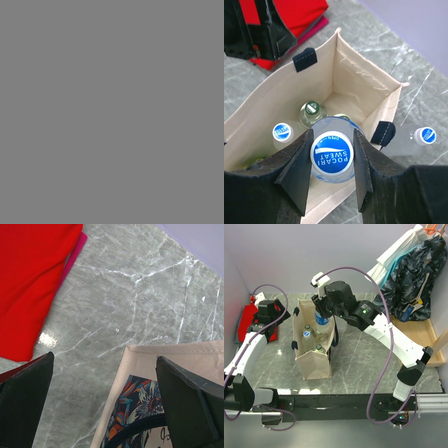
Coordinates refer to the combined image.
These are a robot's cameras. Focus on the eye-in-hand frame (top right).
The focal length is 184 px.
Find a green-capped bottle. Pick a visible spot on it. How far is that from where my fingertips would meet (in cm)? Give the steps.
Where the fingertips would meet: pixel (332, 133), depth ~ 14.9 cm
Green-capped bottle: pixel (312, 109), depth ~ 34.8 cm
Ahead = object depth - fingertip depth = 34.8 - 14.9 = 19.9 cm
Right of the fingertips ~ -4.7 cm
Down from the fingertips ~ -2.0 cm
Distance = sqrt(ahead**2 + right**2 + down**2) = sqrt(19.9**2 + (-4.7)**2 + (-2.0)**2) = 20.5 cm
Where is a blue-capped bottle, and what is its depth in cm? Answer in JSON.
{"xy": [282, 132], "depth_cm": 29.4}
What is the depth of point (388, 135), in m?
0.253
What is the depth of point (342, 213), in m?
0.459
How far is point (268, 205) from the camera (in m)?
0.061
